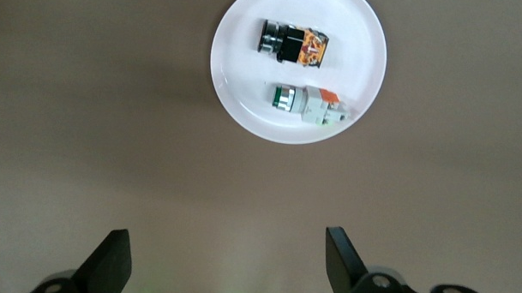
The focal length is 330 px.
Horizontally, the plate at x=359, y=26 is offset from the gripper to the right.
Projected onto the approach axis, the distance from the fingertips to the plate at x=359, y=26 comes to 7.5 inches.
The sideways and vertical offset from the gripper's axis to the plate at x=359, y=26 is 4.9 inches to the right and 5.0 inches up.
